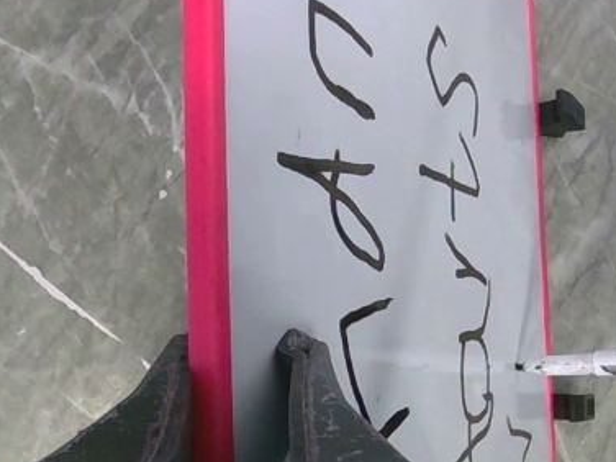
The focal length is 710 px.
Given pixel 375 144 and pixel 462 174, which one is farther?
pixel 462 174

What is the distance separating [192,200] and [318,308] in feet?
0.141

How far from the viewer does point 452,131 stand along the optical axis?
24.7cm

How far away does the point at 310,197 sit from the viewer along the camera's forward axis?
0.505 ft

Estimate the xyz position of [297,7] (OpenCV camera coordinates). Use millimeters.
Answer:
(-2, -48, 155)

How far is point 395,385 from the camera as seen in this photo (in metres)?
0.187

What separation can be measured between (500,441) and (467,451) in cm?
4.2

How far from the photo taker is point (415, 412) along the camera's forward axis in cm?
19.9

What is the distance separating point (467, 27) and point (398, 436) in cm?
16.1

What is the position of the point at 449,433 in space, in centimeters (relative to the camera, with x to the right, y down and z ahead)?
(4.5, 6.4, 22.3)

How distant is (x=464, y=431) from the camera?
23.7cm

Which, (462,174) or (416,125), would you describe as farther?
(462,174)

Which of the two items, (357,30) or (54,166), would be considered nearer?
(357,30)

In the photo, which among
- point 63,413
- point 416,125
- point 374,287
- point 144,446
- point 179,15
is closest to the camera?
point 144,446

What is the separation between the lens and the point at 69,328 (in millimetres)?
334

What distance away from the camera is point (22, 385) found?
0.326 meters

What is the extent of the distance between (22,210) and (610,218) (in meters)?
0.310

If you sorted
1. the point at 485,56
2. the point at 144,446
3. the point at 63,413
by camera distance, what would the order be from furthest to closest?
the point at 63,413 > the point at 485,56 > the point at 144,446

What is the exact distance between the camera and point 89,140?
0.347 metres

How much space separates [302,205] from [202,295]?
0.038m

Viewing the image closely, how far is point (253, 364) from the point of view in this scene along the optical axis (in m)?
0.128

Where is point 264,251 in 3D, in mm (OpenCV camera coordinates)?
(-8, 4, 136)

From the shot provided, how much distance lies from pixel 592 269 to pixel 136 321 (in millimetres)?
245
